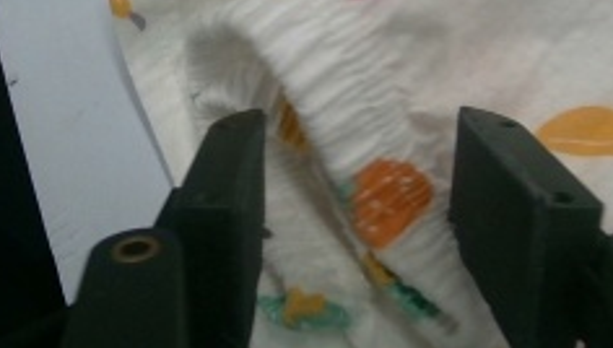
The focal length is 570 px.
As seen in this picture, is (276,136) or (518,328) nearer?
(518,328)

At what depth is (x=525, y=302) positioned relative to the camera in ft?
0.240

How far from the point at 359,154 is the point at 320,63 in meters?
0.017

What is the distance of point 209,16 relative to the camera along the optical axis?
0.383ft

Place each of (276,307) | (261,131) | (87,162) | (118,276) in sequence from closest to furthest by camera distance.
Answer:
(118,276), (261,131), (276,307), (87,162)

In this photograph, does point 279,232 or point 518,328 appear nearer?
point 518,328

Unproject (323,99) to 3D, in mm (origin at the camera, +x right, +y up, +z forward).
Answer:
(3, 13, 98)

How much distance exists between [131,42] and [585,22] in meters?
0.107

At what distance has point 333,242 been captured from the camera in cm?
10.5

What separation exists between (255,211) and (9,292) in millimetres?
189

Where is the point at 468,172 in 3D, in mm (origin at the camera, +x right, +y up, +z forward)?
(26, 0, 91)

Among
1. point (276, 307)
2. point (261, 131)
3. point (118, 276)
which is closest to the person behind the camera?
point (118, 276)

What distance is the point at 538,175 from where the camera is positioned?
7.5 cm

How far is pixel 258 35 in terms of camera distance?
0.098 m

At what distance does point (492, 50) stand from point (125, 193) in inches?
3.62

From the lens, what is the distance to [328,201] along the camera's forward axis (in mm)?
104

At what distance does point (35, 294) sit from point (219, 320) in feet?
0.625

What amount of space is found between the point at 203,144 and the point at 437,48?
5.2cm

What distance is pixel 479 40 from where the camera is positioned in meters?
0.114

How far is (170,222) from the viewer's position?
0.073 metres

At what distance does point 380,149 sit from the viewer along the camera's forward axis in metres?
0.099

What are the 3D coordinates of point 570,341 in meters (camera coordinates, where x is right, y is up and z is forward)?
(0.034, -0.021, 0.073)
